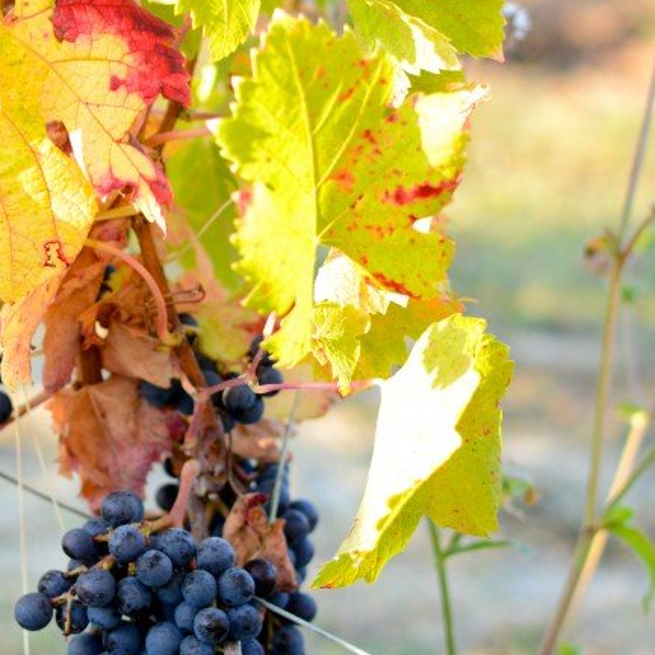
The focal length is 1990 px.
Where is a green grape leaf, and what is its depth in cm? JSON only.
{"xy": [338, 173], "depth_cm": 65.8}
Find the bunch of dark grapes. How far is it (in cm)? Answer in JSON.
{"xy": [174, 639], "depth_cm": 70.7}
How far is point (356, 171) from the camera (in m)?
0.657
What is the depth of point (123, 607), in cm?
71.8
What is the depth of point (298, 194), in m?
0.651
